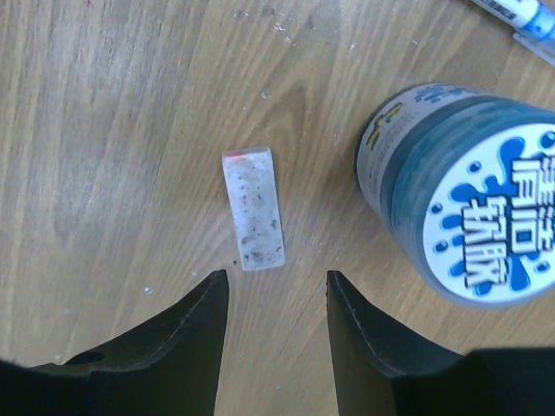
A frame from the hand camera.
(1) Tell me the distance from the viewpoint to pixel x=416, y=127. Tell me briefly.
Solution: Maybe 0.133 metres.
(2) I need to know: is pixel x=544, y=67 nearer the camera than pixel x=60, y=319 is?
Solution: Yes
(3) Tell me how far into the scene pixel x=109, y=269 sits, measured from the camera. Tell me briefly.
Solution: Depth: 0.195 metres.
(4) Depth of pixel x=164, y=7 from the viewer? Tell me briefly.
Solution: Approximately 0.154 metres.
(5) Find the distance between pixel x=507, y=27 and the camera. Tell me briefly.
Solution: It's 0.163 metres away.
